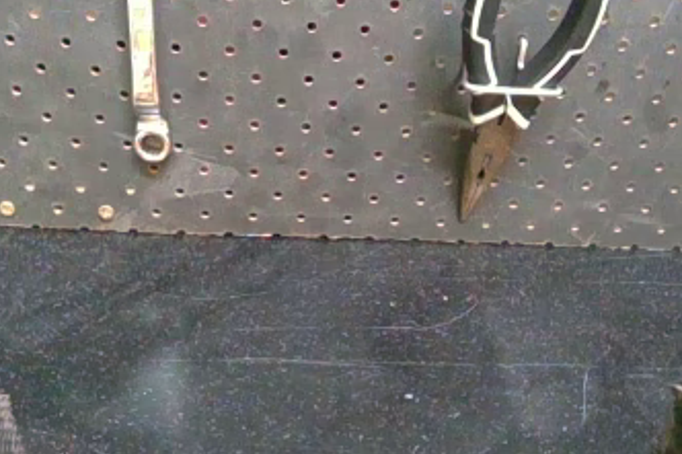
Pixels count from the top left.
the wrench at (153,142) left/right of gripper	Left.
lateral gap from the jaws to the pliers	71 mm to the right.
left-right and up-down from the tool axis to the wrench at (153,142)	105 mm to the left, 62 mm down.
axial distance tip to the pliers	225 mm.
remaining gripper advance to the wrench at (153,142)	244 mm.
